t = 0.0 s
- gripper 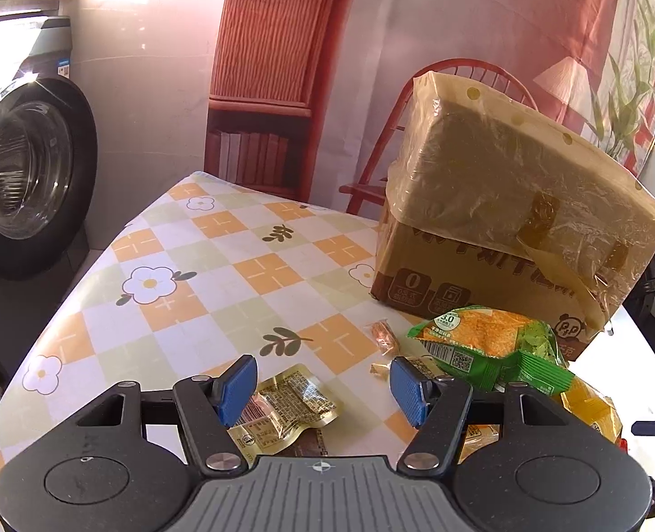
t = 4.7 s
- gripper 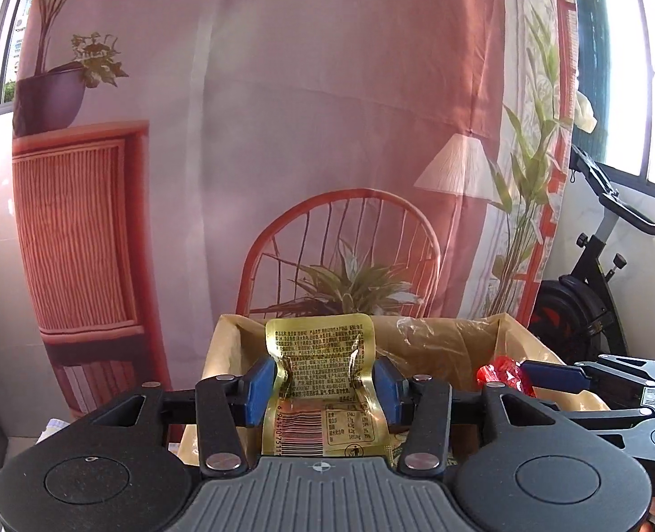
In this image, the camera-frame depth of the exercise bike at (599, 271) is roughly 89.6 centimetres.
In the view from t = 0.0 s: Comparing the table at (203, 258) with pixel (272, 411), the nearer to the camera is pixel (272, 411).
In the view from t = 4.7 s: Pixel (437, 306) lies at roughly 71.3 centimetres from the camera.
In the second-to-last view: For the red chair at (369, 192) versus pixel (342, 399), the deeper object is the red chair at (369, 192).
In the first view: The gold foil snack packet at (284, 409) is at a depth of 22.0 centimetres.
